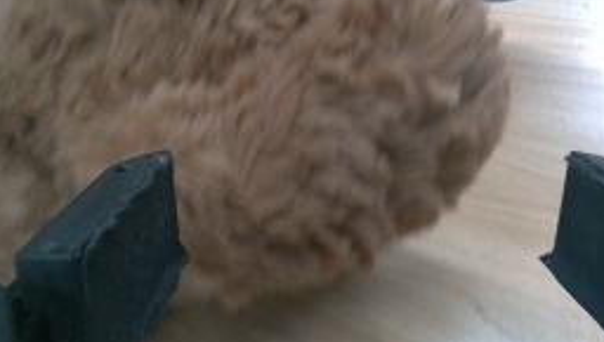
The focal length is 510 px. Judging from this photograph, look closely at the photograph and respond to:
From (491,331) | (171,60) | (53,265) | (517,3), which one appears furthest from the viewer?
(517,3)

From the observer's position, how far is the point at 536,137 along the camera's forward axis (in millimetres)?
194

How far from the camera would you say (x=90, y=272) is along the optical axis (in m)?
0.062

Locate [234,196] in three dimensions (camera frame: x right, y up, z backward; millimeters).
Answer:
(-12, -5, -96)

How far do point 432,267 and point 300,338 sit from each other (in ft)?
0.159

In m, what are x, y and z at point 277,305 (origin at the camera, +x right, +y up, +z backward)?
(-0.008, -0.044, -0.171)

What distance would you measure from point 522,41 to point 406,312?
0.143 meters

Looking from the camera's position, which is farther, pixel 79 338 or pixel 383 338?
pixel 383 338

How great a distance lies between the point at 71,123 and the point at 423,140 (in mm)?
68

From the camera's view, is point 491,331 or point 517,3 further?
point 517,3

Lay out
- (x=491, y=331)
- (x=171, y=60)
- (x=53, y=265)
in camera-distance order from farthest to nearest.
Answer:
(x=491, y=331)
(x=171, y=60)
(x=53, y=265)

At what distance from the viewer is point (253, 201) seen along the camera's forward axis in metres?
0.095

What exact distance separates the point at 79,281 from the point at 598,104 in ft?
0.665

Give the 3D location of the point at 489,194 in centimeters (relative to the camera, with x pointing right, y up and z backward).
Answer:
(6.8, -0.8, -18.2)

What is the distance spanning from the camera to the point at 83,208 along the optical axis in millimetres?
70

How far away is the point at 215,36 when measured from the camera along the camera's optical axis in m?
0.117

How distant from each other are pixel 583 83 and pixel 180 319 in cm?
18.2

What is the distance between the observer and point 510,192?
181 millimetres

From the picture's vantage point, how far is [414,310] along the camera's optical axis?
0.528ft

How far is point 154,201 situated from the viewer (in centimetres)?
7.9

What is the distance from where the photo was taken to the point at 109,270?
2.63 inches

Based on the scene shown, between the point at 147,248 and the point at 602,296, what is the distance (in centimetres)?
7.4

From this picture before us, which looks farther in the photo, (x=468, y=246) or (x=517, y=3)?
(x=517, y=3)
